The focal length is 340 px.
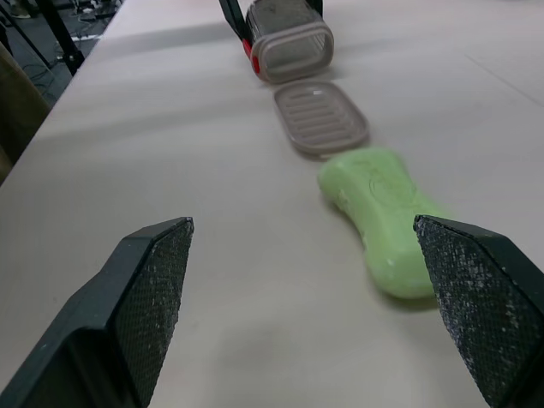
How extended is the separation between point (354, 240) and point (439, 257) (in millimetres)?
76

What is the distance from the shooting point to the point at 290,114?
0.826 feet

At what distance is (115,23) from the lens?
21.23 inches

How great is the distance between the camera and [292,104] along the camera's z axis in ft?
0.865

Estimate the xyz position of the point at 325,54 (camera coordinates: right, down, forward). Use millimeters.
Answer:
(49, -135, 299)

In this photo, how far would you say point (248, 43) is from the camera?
32.4cm

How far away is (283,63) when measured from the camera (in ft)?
0.974

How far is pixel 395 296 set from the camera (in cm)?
13.2

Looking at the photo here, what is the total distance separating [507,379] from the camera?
0.063 metres

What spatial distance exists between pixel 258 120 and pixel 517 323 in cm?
22.7

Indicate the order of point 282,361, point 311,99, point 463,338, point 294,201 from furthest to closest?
point 311,99 > point 294,201 > point 282,361 > point 463,338

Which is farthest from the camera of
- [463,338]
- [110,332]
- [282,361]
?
[282,361]

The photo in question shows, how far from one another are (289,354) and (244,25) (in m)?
0.310

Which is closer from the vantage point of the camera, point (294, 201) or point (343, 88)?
point (294, 201)

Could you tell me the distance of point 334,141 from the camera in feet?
0.725

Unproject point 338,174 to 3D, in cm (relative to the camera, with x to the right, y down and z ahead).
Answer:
(3.5, -1.6, 17.7)

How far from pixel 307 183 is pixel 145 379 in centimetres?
14.9

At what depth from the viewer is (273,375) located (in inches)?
4.22

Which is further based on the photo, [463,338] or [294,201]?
[294,201]

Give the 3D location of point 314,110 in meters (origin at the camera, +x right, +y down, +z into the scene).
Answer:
(0.032, -0.071, 0.253)

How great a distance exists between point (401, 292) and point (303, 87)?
0.673 ft

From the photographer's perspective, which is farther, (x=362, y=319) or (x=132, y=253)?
(x=362, y=319)
